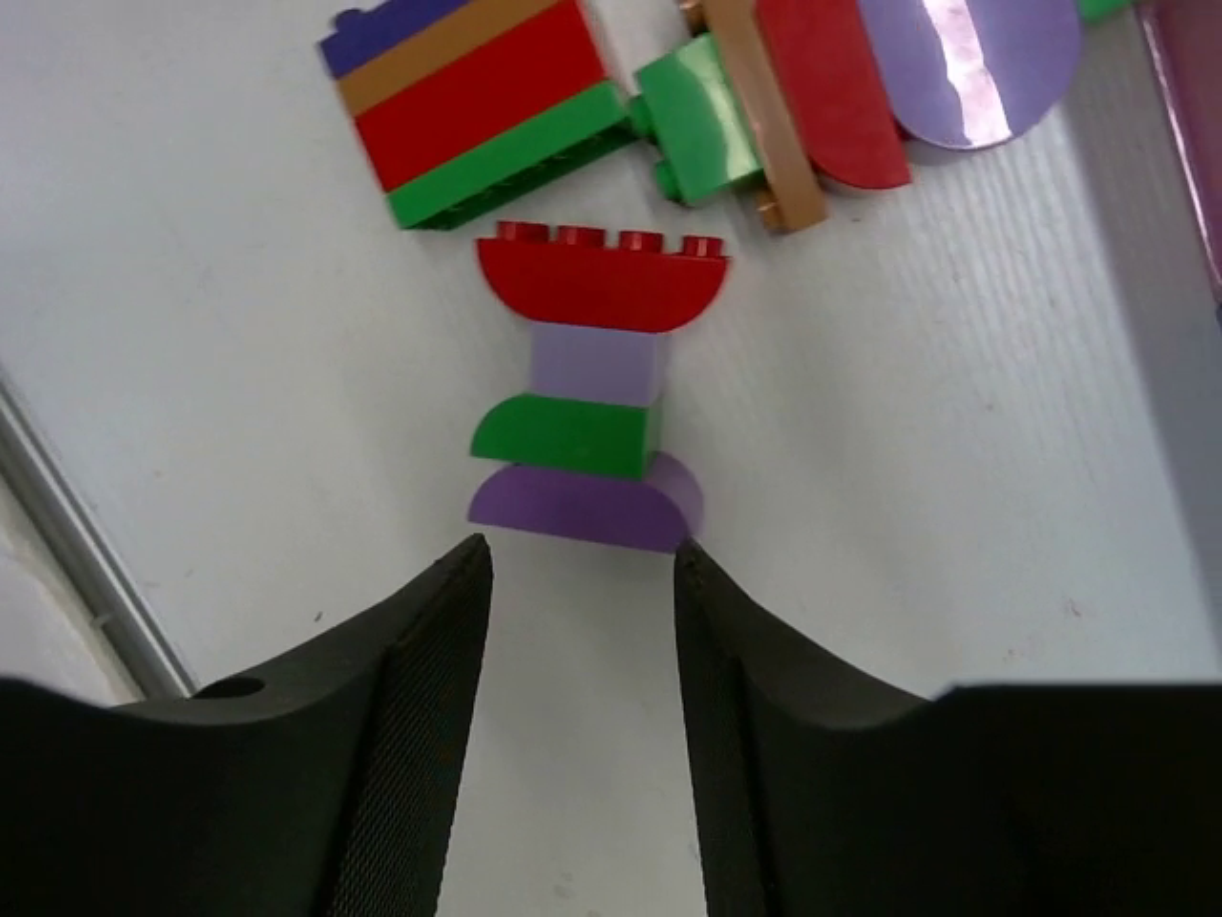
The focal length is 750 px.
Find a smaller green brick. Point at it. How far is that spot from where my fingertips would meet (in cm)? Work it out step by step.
Where the fingertips would meet: at (579, 553), depth ≈ 14.9 cm
Smaller green brick: at (684, 109), depth ≈ 16.8 cm
Forward = object depth - fingertip depth = 16.8 - 14.9 = 1.9 cm
Right of the fingertips ≈ 2.3 cm
Down from the fingertips ≈ -9.8 cm
Straight-line distance = √(forward² + right² + down²) = √(1.9² + 2.3² + (-9.8)²) = 10.2 cm
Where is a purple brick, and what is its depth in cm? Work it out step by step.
Position in the image: (583, 363)
Edge pixels: (534, 358), (665, 372)
Span in pixels = √((665 - 534)² + (372 - 358)²) = 132 px
True span ≈ 3.4 cm
Distance = focal length · true span / span in pixels = 750 · 3.4 / 132 = 19.3 cm
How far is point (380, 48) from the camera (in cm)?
17.8
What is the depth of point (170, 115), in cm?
22.7
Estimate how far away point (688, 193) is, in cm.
17.3
